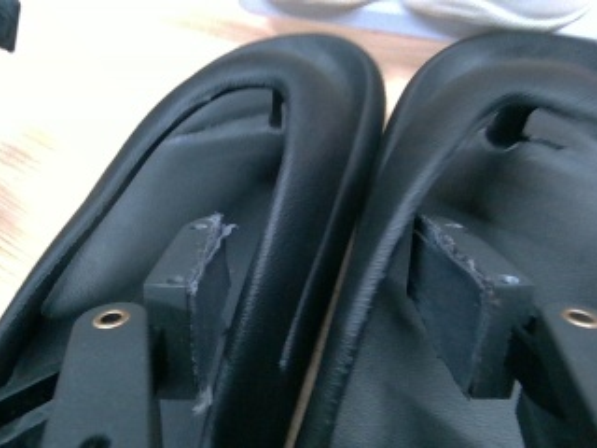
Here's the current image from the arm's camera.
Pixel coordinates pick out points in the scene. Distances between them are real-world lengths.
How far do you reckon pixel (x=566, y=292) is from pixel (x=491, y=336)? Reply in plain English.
A string stretched from pixel (x=566, y=292) to pixel (x=491, y=336) would measure 6.5 cm.
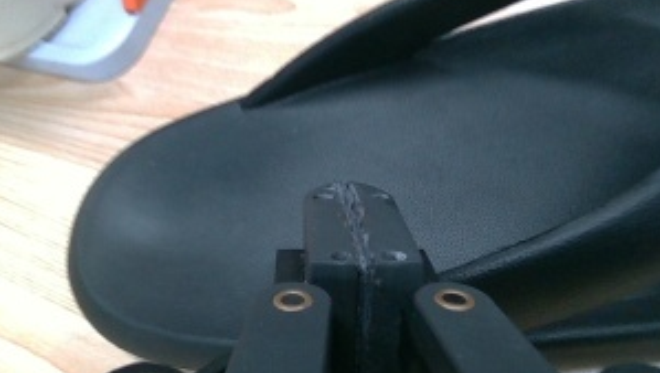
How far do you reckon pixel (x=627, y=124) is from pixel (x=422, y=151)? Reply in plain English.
A string stretched from pixel (x=627, y=124) to pixel (x=422, y=151) would measure 5.8 cm.
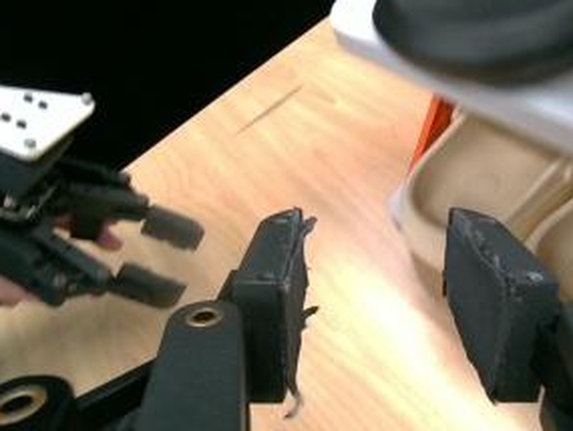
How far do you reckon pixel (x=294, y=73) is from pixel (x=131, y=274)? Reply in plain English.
A string stretched from pixel (x=294, y=73) to pixel (x=131, y=274) would measure 30.0 cm.
